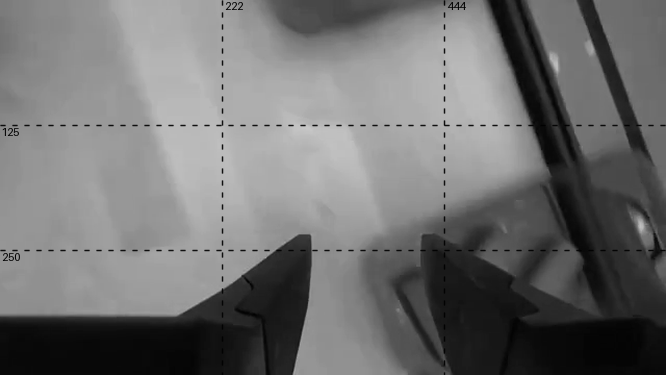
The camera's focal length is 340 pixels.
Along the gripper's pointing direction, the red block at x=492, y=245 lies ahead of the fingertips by 5 inches.
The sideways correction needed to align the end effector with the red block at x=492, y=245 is 4 inches right.
